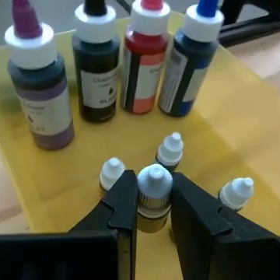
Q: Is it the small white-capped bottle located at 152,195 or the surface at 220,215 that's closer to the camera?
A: the surface at 220,215
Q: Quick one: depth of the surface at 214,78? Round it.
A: 23cm
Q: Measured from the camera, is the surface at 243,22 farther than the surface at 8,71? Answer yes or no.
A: yes
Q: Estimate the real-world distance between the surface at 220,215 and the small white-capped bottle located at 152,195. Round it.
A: 3cm
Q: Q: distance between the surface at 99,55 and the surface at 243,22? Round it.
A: 27cm
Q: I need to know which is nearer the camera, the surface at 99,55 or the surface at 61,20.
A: the surface at 99,55
